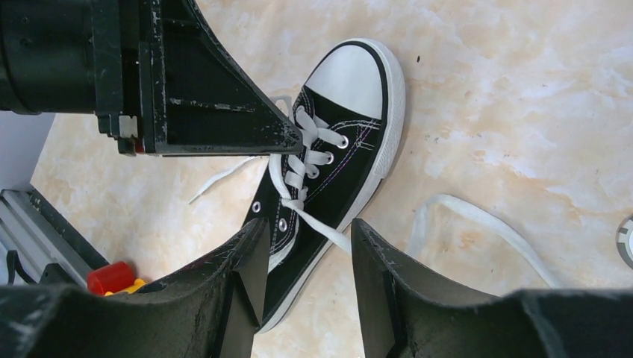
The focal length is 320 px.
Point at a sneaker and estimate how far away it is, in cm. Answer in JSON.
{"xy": [317, 188], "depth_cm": 24.3}
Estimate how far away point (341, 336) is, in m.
0.247
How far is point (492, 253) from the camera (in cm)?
21.0
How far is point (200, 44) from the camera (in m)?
0.165
